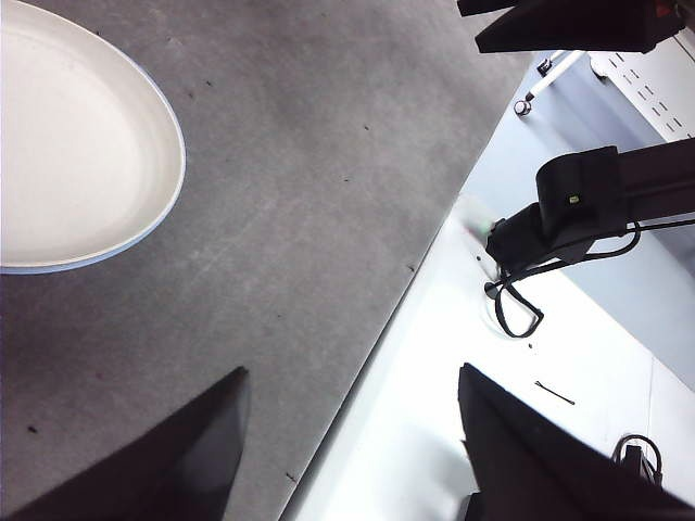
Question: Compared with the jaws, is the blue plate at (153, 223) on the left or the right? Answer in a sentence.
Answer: Relative to the gripper, the blue plate at (153, 223) is on the left.

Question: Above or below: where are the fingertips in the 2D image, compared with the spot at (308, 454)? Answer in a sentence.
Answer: In the 2D image, the fingertips are above the spot at (308, 454).

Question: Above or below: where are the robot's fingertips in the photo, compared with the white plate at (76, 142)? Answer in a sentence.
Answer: The robot's fingertips appear below the white plate at (76, 142) in the photo.

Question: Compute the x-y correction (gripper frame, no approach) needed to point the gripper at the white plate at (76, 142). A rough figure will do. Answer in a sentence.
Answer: Depth aside, aligning with the white plate at (76, 142) needs a move of 192 mm left and 28 mm up.

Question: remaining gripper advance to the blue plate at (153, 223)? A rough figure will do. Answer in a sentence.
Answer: The fingertips would draw level with the blue plate at (153, 223) after a forward move of 187 mm.

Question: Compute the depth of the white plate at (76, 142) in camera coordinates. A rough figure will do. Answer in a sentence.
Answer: The z-distance from the camera to the white plate at (76, 142) is 340 mm.

